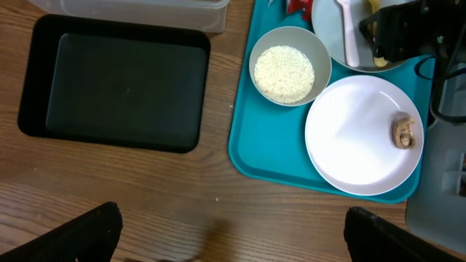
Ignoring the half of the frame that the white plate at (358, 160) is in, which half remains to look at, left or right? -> Left
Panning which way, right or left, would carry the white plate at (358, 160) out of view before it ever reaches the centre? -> Left
